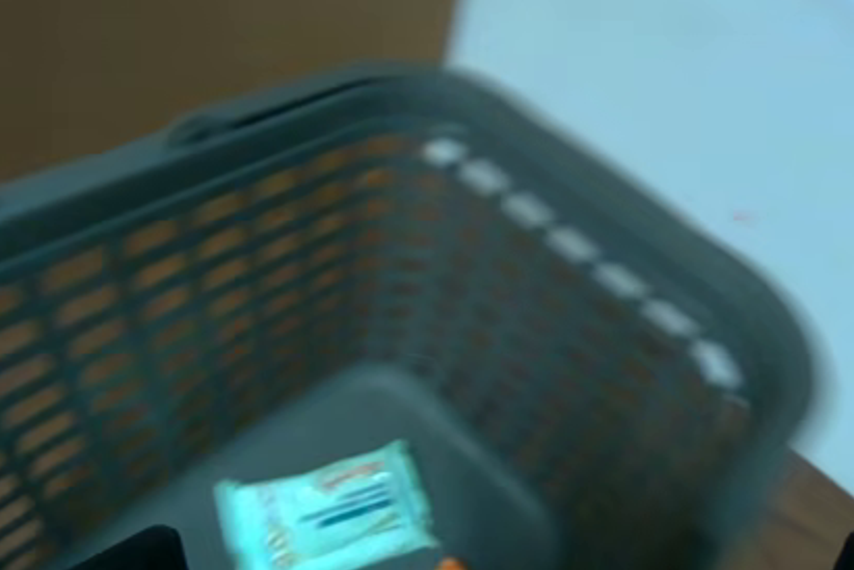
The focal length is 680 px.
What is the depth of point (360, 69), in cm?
37.8
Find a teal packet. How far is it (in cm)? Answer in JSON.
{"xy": [318, 523], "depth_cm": 44.3}
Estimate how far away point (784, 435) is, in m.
0.283
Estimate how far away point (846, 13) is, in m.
0.465
